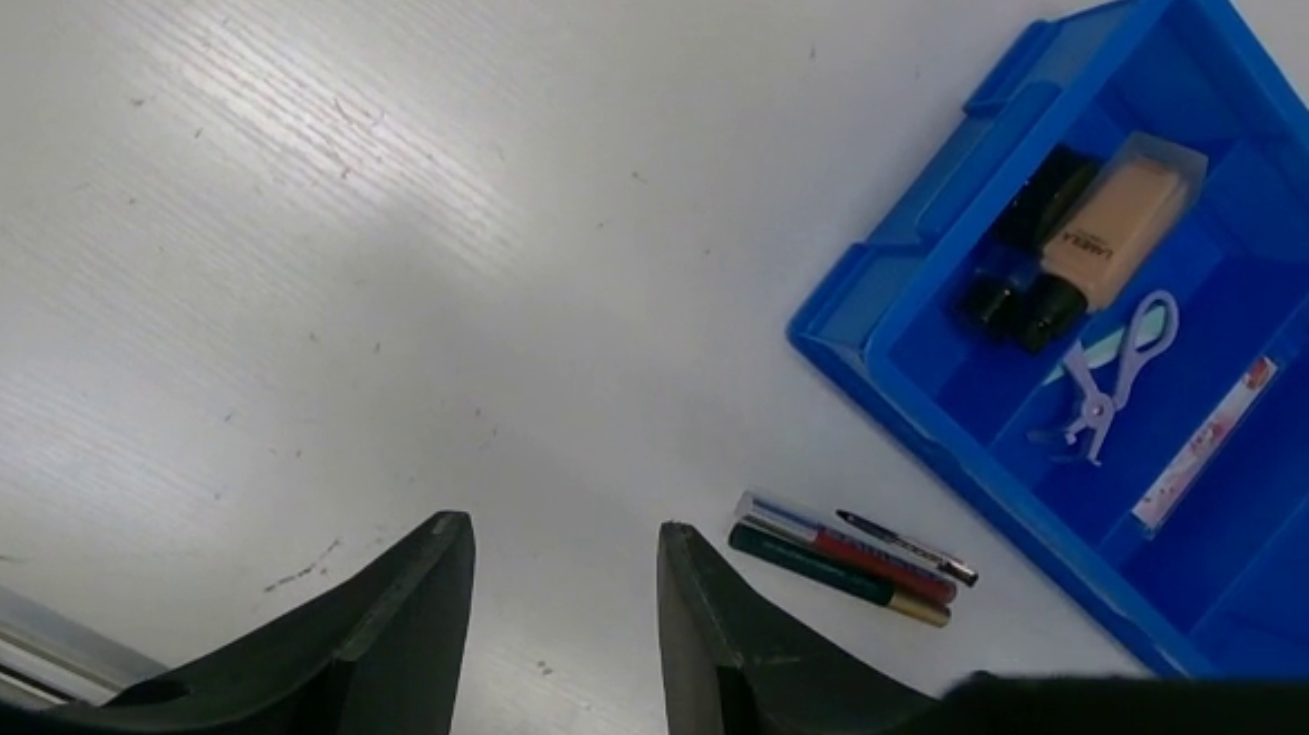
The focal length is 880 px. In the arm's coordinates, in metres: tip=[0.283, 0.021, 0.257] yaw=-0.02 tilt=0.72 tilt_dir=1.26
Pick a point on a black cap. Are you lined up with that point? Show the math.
Black cap: at (1053, 311)
Where the gripper would land, going straight down: (447, 365)
Error right in the image ≈ 0.246 m
Error up in the image ≈ 0.027 m
Image right, in the arm's axes = (cos(yaw), sin(yaw)) = (cos(-0.02), sin(-0.02)) = (1.000, -0.020)
Image up, in the arm's axes = (-sin(yaw), cos(yaw)) = (0.020, 1.000)
Move = error right × image right + error up × image up = 0.246 × (1.000, -0.020) + 0.027 × (0.020, 1.000) = (0.247, 0.022) m
New position = tip + move = (0.283, 0.021) + (0.247, 0.022) = (0.530, 0.043) m
Distance to move = √(0.247² + 0.022²) = 0.248 m
Lined up (within 0.02 m)? 0.248 ≥ 0.02, so no
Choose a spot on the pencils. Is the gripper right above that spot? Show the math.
Pencils: at (852, 557)
Where the gripper would land, going straight down: (447, 365)
Error right in the image ≈ 0.197 m
Error up in the image ≈ -0.099 m
Image right, in the arm's axes = (cos(yaw), sin(yaw)) = (cos(-0.02), sin(-0.02)) = (1.000, -0.020)
Image up, in the arm's axes = (-sin(yaw), cos(yaw)) = (0.020, 1.000)
Move = error right × image right + error up × image up = 0.197 × (1.000, -0.020) + (-0.099) × (0.020, 1.000) = (0.195, -0.103) m
New position = tip + move = (0.283, 0.021) + (0.195, -0.103) = (0.478, -0.082) m
Distance to move = √(0.195² + (-0.103)²) = 0.221 m
Lined up (within 0.02 m)? 0.221 ≥ 0.02, so no
